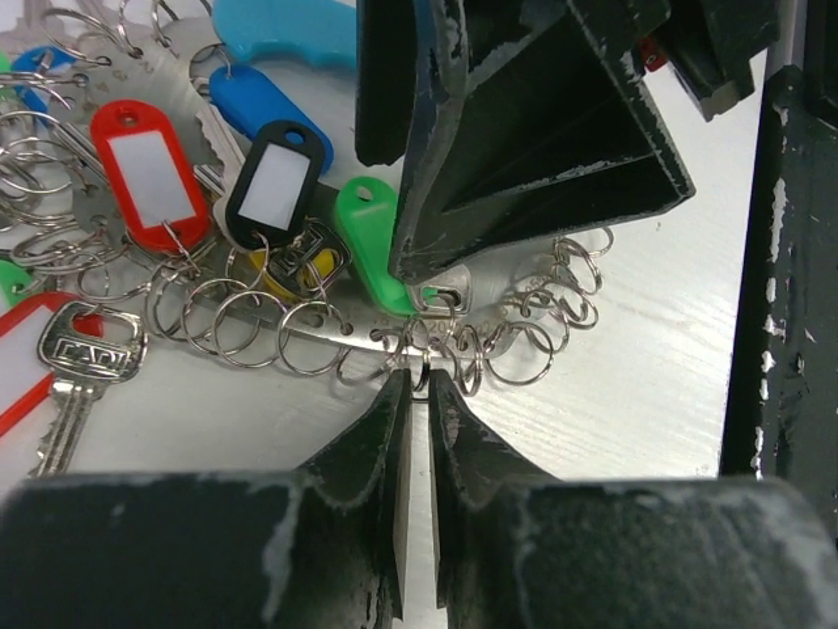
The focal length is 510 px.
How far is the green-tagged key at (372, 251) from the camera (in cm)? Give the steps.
Real span ≈ 4.6 cm
Edges: (361, 177), (382, 310)
Apparent span = sqrt((382 - 361)^2 + (310 - 177)^2) = 135 px
Distance = focal length * real span / apparent span = 510 * 4.6 / 135 = 17.4 cm
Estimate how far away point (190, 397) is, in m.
0.142
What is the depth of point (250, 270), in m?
0.150
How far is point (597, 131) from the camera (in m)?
0.102
